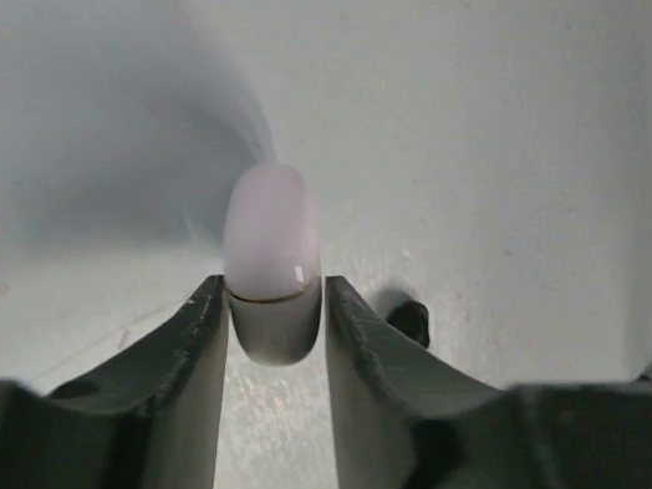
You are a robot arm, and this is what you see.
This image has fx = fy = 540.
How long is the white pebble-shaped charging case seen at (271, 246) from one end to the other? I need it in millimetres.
I'd guess 54 mm.
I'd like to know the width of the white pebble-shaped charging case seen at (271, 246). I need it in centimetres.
The white pebble-shaped charging case seen at (271, 246): about 2.3 cm.
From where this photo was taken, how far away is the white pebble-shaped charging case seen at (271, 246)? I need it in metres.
I'd say 0.127 m.
